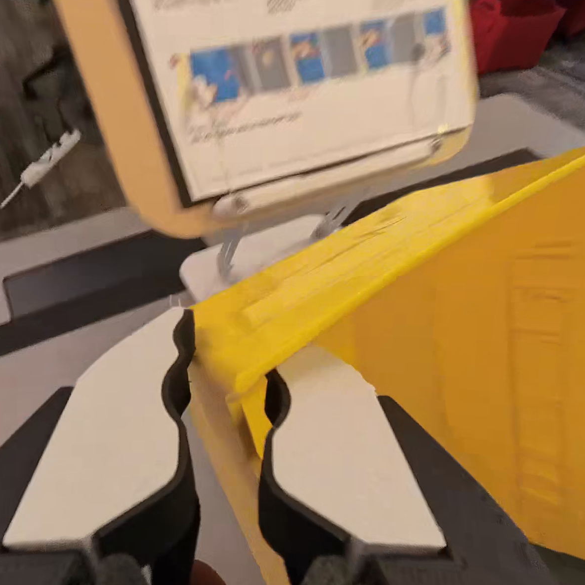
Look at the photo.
depth of point (140,191)
(Unit: centimetres) Write numbers in words.
Thirty centimetres.
How far is point (552,26) from point (158,412), in centimetres? Write numbers in words.
Three hundred nineteen centimetres.
Which is farther away in this picture, point (158,412) or point (200,259)?
Point (200,259).
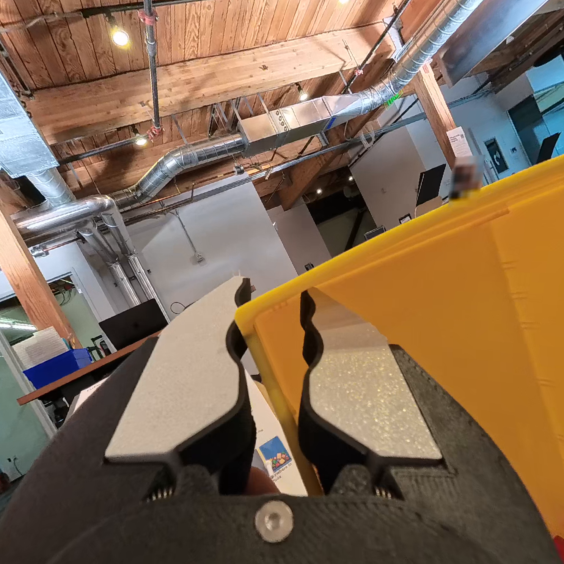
depth of point (149,195)
(Unit: centimetres) Write numbers in words.
Three hundred forty-eight centimetres.
How far is point (287,12) from point (256,22), in centimetres? Write numbers in words.
Thirty-four centimetres.
Which is farther away in this picture, point (523,14) or point (251,276)?
Point (251,276).
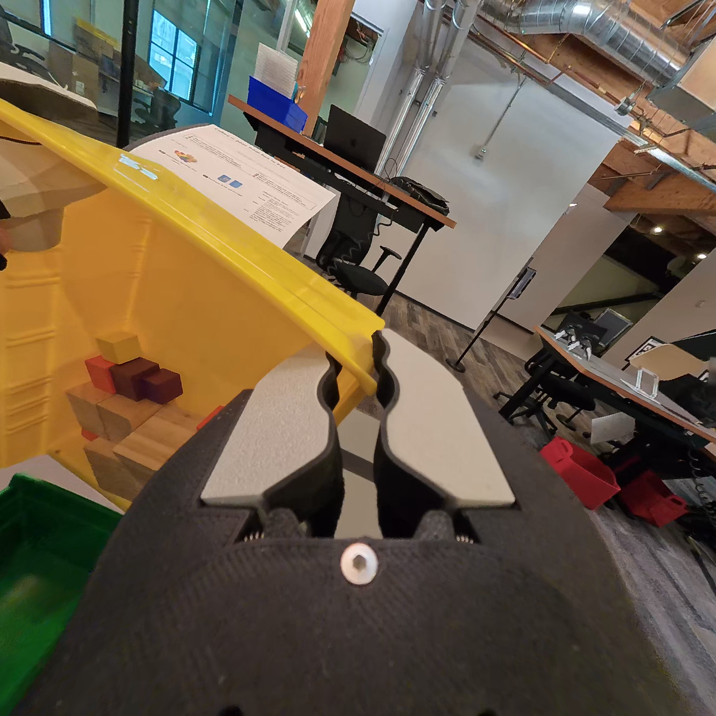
depth of point (600,71)
(Unit: centimetres) Write numbers in words.
Three hundred sixteen centimetres.
How far is point (497,516) from point (164,103), in centimetres? Write numbers in words.
Six hundred eighty-nine centimetres.
Which is farther away in this picture, point (616,318) or point (38,627)?
Point (616,318).
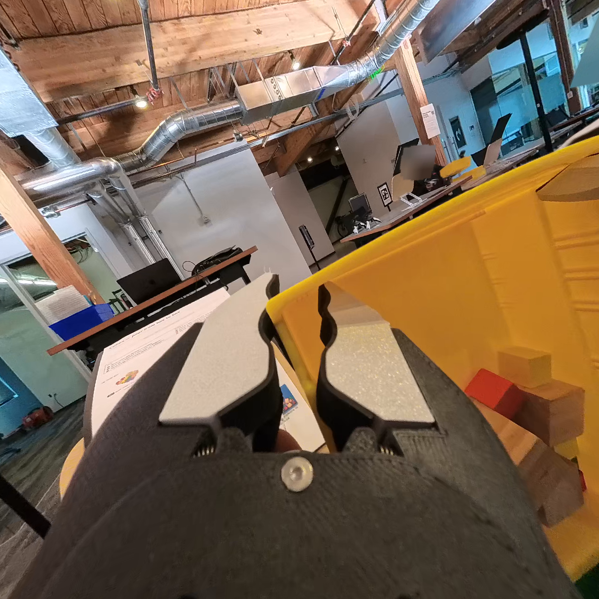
depth of point (40,271)
(Unit: centimetres) Write numbers in words.
Three hundred twenty-three centimetres.
How far is point (40,271) from point (346,54), in centimetres? Write numbers in words.
Five hundred forty-one centimetres.
Which is farther away in this picture, point (494,406) or point (354,360)?
Point (494,406).
